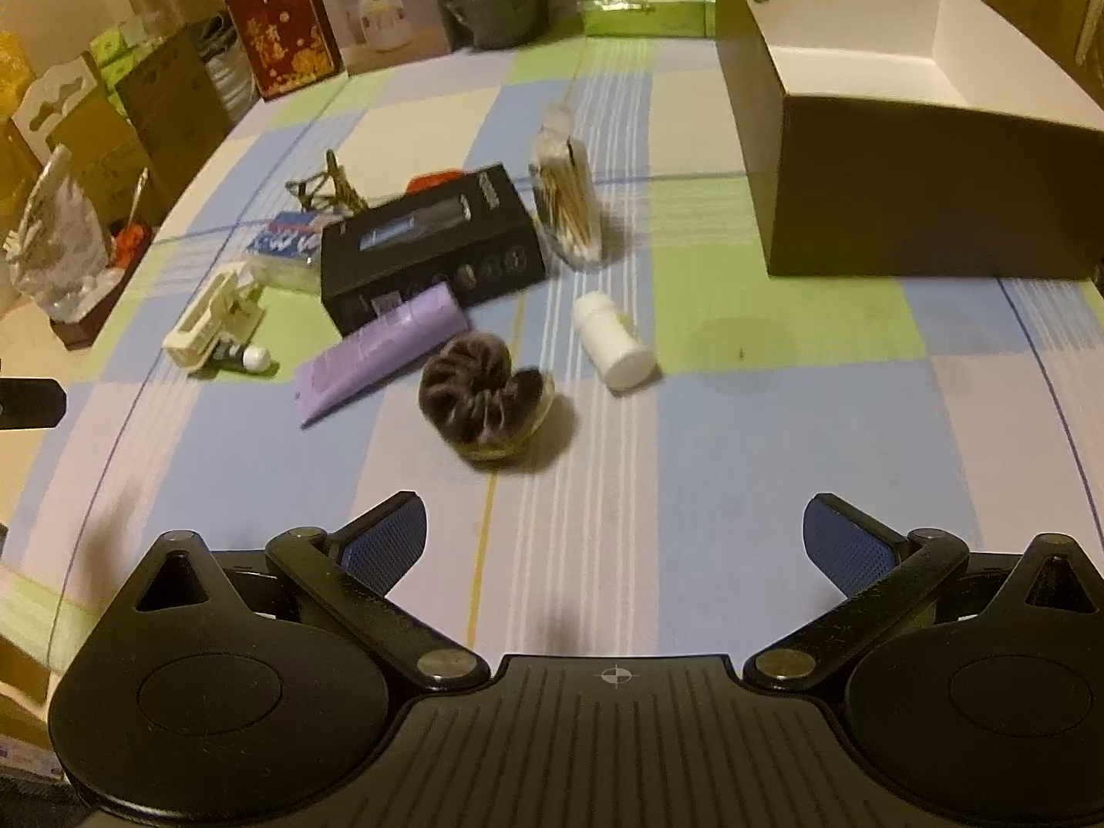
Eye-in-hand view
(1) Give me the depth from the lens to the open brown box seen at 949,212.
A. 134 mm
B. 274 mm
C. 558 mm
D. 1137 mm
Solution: B. 274 mm
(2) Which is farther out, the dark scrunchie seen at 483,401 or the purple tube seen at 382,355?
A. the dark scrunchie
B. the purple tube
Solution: B. the purple tube
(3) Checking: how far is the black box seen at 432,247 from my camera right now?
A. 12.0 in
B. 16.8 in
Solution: A. 12.0 in
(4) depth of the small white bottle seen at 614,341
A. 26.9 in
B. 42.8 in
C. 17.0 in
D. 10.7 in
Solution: D. 10.7 in
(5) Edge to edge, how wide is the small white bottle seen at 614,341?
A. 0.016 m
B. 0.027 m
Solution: B. 0.027 m
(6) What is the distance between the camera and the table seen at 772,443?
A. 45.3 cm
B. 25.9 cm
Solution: B. 25.9 cm
